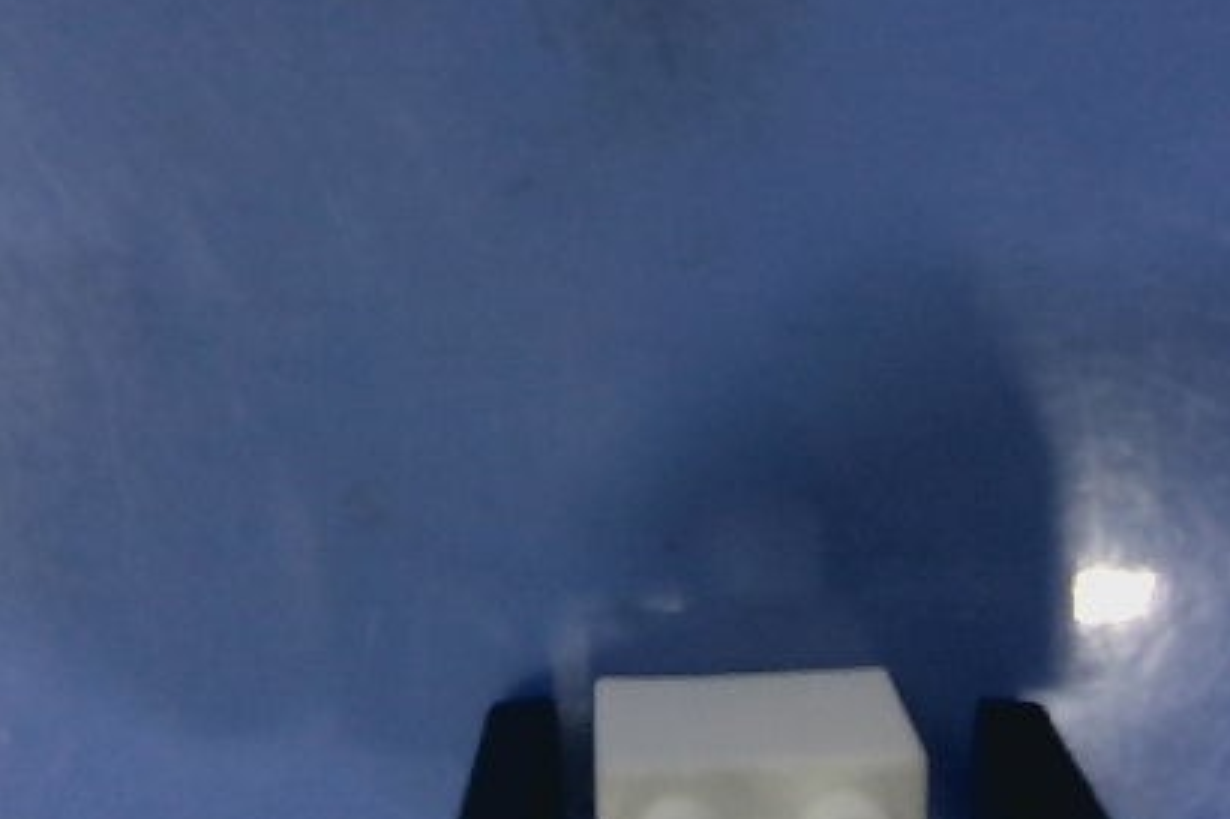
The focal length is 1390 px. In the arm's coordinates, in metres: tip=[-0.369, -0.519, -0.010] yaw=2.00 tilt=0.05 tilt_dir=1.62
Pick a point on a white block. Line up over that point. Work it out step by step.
White block: at (760, 736)
Going straight down, the gripper lands at: (778, 768)
Gap right in the image ≈ -0.004 m
Gap up in the image ≈ 0.013 m
Image right, in the arm's axes = (cos(yaw), sin(yaw)) = (cos(2.00), sin(2.00)) = (-0.416, 0.909)
Image up, in the arm's axes = (-sin(yaw), cos(yaw)) = (-0.909, -0.416)
Move = gap right * image right + gap up * image up = -0.004 * (-0.416, 0.909) + 0.013 * (-0.909, -0.416) = (-0.010, -0.009) m
New position = tip + move = (-0.369, -0.519) + (-0.010, -0.009) = (-0.379, -0.528) m
Length of the move = sqrt((-0.010)^2 + (-0.009)^2) = 0.013 m
Already lined up (within 0.02 m)? 0.013 < 0.02, so yes
